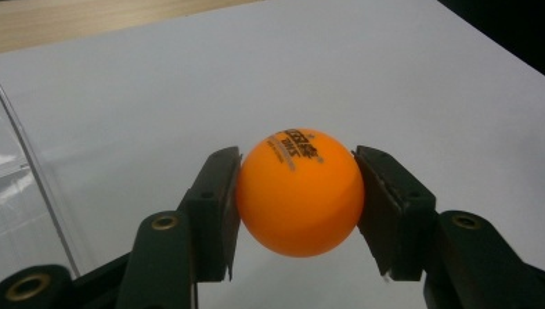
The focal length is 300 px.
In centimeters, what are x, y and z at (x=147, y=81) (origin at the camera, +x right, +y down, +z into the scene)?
(-10.7, -6.3, 25.4)

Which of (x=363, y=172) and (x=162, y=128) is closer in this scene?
(x=363, y=172)

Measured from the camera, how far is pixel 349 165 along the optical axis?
7.5 cm

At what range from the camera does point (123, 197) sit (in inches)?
7.70

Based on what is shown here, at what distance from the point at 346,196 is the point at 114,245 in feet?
0.530

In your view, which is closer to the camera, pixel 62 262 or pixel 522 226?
pixel 62 262

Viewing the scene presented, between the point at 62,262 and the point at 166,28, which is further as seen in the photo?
the point at 166,28

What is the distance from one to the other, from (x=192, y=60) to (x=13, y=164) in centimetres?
16.0

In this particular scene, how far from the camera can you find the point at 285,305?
184mm

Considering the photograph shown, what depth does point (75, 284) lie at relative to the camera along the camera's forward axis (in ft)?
0.197

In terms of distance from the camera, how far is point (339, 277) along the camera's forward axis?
20.1 centimetres

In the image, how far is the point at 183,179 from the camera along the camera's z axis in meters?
0.213

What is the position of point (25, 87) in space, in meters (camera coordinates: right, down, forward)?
(-0.186, -0.050, 0.221)

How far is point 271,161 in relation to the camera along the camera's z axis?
72 mm

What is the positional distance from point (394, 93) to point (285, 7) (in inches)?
6.64

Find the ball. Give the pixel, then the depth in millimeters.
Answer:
[299, 190], 68 millimeters

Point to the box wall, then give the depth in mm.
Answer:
(15, 146), 197 mm

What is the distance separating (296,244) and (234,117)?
193 mm

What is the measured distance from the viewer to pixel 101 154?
8.20 inches
